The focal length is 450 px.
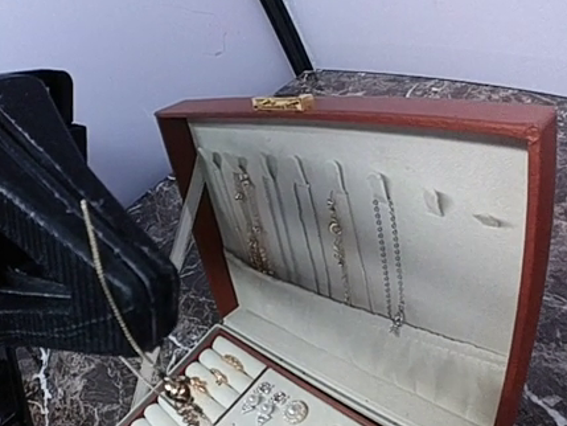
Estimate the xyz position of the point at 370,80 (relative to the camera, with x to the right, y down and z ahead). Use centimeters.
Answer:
(14.9, -22.0, 72.9)

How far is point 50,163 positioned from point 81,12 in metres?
0.684

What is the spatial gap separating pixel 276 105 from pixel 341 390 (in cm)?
17.2

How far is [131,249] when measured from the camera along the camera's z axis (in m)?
0.074

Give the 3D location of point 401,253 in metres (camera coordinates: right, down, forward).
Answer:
(0.056, 0.019, 0.210)

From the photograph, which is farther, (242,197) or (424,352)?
(242,197)

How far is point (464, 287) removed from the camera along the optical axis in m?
0.190

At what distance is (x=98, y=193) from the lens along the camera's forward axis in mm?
82

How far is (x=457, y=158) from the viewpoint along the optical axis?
0.165m

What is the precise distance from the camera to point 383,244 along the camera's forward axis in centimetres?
21.6

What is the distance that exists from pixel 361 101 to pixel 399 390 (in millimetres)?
166

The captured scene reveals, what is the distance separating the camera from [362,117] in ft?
0.569

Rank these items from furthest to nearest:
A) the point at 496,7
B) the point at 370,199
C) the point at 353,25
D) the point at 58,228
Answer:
the point at 353,25 > the point at 496,7 > the point at 370,199 > the point at 58,228

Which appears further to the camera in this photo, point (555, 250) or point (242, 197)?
point (555, 250)

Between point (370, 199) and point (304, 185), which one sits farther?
point (304, 185)

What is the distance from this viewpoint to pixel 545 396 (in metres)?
0.257

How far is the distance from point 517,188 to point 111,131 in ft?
2.253

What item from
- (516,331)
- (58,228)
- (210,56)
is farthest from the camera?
(210,56)

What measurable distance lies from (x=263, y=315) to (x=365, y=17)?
56.3 centimetres

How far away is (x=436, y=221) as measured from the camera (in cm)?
18.7

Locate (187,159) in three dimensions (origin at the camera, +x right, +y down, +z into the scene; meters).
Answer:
(-0.064, -0.036, 0.297)

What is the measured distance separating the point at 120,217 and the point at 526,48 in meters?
0.601

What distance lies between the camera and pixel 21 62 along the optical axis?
1.937 ft
